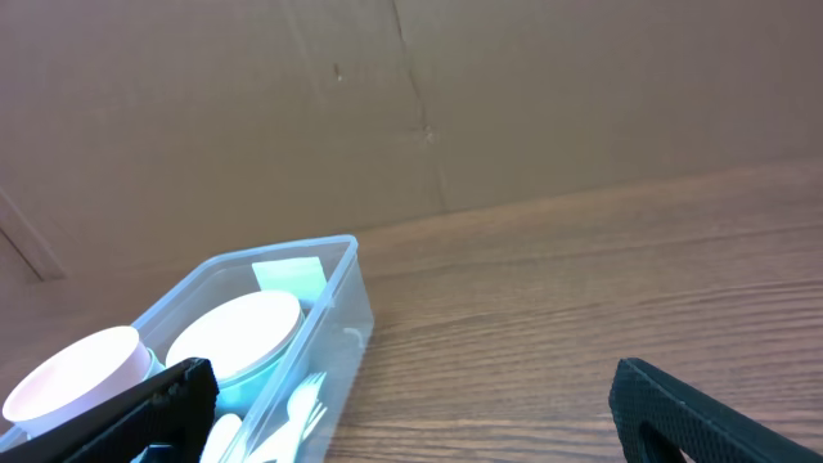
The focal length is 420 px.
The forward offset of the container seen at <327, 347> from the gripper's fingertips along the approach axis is 7.3 inches.
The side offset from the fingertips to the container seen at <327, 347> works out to 2.5 inches left.
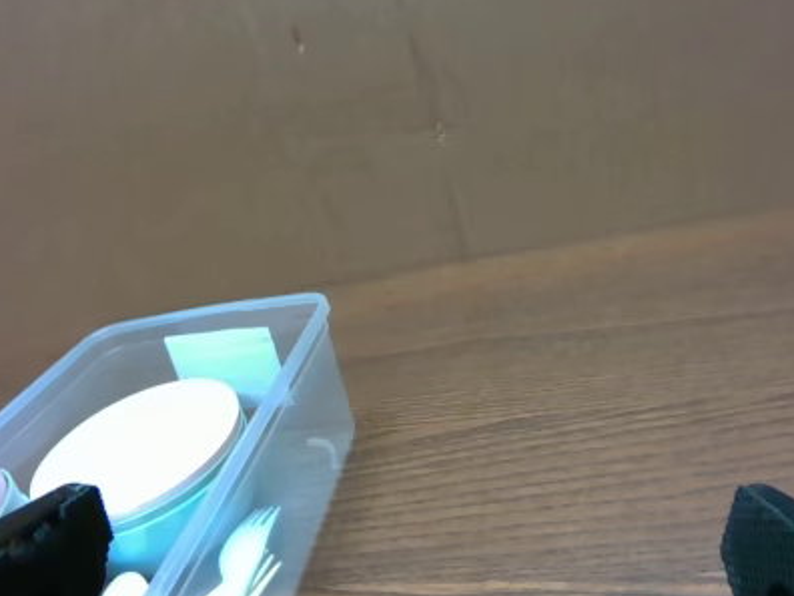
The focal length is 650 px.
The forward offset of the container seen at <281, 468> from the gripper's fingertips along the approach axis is 7.4 inches.
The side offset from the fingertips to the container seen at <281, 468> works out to 2.5 inches left.
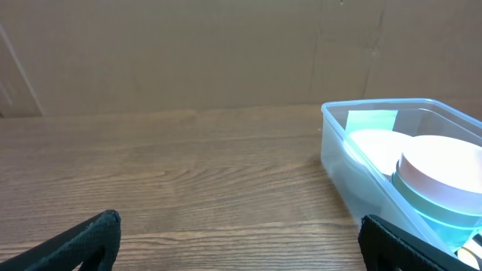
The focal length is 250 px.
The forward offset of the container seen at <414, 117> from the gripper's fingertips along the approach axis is 11.5 inches.
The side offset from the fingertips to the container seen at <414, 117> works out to 10.8 inches right.
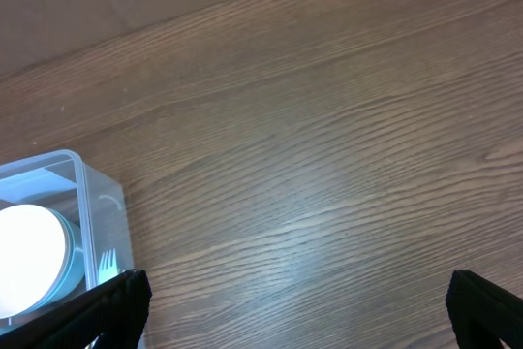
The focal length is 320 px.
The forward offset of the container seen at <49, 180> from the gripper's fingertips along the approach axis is 10.3 inches.
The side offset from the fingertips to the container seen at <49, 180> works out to 11.6 inches left.
